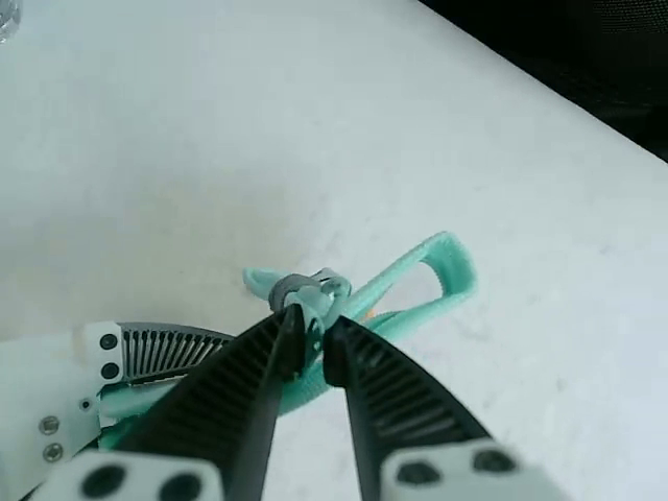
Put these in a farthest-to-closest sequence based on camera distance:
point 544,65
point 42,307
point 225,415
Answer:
point 544,65, point 42,307, point 225,415

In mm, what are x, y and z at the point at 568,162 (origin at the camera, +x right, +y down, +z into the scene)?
(196, -77, 412)

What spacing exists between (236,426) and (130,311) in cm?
27.5

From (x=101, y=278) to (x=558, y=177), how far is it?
0.374 meters

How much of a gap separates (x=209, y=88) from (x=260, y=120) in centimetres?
5.1

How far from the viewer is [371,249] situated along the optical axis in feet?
1.210

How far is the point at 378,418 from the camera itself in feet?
0.305

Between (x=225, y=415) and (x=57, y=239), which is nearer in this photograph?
(x=225, y=415)

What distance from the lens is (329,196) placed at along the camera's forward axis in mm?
378

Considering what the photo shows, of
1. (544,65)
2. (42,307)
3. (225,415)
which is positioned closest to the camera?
(225,415)

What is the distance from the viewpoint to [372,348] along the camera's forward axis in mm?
118

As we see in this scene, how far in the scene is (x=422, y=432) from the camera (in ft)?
0.288

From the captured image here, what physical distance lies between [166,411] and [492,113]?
0.396 meters

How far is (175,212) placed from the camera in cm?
35.9

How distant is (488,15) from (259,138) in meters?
0.249

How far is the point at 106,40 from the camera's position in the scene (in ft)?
1.283

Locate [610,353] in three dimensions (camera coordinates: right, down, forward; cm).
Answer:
(20.9, 8.0, 36.9)

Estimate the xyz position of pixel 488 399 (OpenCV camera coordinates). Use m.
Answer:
(0.107, 0.109, 0.347)

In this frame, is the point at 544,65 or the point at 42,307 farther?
the point at 544,65

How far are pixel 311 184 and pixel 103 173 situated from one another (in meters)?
0.158

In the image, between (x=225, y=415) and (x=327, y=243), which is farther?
(x=327, y=243)

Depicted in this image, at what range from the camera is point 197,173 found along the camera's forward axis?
1.213ft

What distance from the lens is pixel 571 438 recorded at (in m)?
0.346
